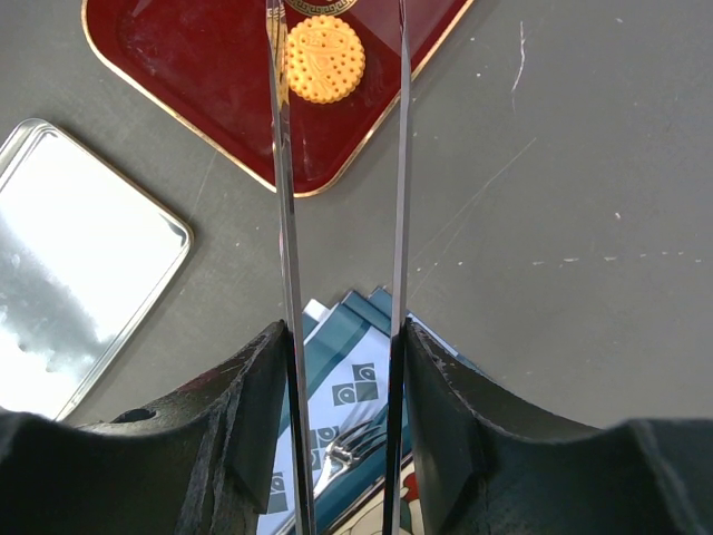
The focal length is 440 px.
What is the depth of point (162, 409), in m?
0.076
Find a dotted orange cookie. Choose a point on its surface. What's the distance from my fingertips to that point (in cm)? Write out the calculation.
Where the fingertips would meet: pixel (345, 330), depth ~ 14.9 cm
Dotted orange cookie: pixel (328, 60), depth ~ 25.0 cm
Ahead = object depth - fingertip depth = 25.0 - 14.9 = 10.1 cm
Right of the fingertips ~ -1.3 cm
Down from the fingertips ~ -14.1 cm
Straight-line distance = sqrt(ahead**2 + right**2 + down**2) = sqrt(10.1**2 + (-1.3)**2 + (-14.1)**2) = 17.4 cm
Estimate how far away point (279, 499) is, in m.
0.306
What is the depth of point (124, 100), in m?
0.260
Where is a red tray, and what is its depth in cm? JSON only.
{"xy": [194, 55], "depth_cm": 25.5}
